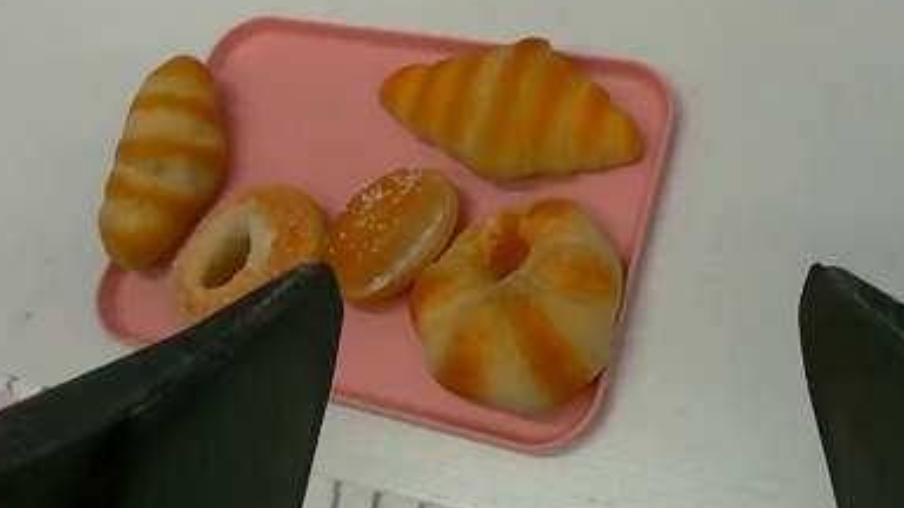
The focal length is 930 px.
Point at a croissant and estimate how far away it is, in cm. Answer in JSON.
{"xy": [516, 111], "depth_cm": 48.6}
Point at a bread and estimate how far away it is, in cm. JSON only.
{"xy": [516, 309], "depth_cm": 42.9}
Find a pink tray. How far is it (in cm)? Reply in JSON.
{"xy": [297, 81], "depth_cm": 58.1}
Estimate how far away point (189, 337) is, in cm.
10.9
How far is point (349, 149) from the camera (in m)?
0.549
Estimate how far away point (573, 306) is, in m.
0.432
